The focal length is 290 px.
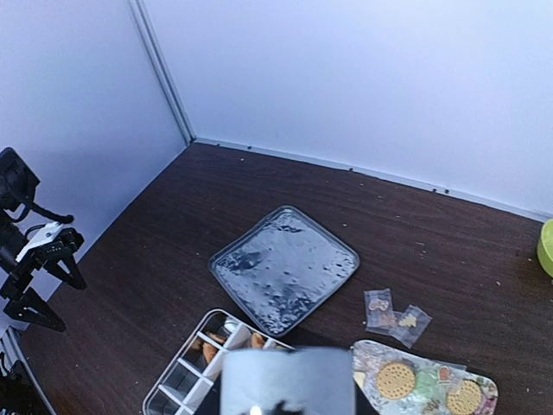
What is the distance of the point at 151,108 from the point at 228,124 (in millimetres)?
218

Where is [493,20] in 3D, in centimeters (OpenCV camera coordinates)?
(30.0, -26.0, 27.8)

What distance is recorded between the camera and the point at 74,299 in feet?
1.567

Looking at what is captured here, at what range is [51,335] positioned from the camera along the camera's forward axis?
1.386 ft

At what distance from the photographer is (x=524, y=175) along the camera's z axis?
0.397 metres

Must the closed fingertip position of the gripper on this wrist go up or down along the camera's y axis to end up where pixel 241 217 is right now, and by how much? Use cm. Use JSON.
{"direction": "up", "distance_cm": 3.2}

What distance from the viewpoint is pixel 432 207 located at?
1.592ft

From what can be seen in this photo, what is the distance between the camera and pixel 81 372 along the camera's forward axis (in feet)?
1.206

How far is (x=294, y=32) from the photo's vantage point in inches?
18.13

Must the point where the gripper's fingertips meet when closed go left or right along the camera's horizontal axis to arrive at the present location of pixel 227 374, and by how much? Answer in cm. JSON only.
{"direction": "left", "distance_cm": 1.7}

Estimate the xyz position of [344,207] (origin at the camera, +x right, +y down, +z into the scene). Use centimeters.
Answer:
(11.6, 0.3, 52.7)

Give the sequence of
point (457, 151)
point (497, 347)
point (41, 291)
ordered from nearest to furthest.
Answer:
point (497, 347)
point (457, 151)
point (41, 291)

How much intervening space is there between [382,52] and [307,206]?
0.305 metres

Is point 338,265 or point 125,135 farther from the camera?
point 125,135

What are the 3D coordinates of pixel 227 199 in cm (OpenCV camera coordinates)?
(-10.9, -1.2, 59.8)

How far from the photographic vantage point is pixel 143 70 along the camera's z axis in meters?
0.642

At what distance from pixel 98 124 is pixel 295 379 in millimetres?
710

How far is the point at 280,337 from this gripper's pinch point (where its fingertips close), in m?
0.316

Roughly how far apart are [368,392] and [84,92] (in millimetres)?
718

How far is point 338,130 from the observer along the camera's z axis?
1.872 ft

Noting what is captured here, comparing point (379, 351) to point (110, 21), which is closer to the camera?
point (379, 351)

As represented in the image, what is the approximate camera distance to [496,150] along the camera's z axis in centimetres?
40.7

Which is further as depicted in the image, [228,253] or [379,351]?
[228,253]

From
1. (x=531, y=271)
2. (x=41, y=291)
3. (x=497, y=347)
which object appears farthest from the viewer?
(x=41, y=291)

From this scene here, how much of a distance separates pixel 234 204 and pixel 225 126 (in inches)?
10.02

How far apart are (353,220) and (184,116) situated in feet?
1.840

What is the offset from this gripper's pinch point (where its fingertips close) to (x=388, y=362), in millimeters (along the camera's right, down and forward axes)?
(132, 140, 219)
